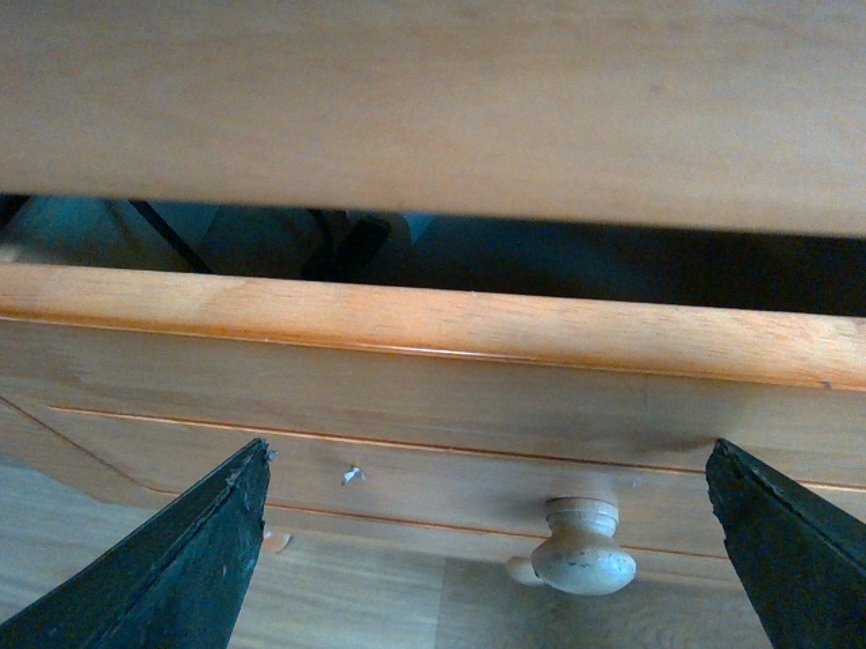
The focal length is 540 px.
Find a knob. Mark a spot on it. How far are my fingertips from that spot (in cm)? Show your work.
Where the fingertips would meet: at (475, 451), depth ≈ 10.0 cm
Knob: at (582, 545), depth ≈ 11.5 cm
Ahead = object depth - fingertip depth = 11.5 - 10.0 = 1.5 cm
Right of the fingertips ≈ 2.4 cm
Down from the fingertips ≈ 2.4 cm
Distance = sqrt(ahead^2 + right^2 + down^2) = sqrt(1.5^2 + 2.4^2 + 2.4^2) = 3.7 cm
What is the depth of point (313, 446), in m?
0.12
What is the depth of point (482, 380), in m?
0.09
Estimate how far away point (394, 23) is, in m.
0.07
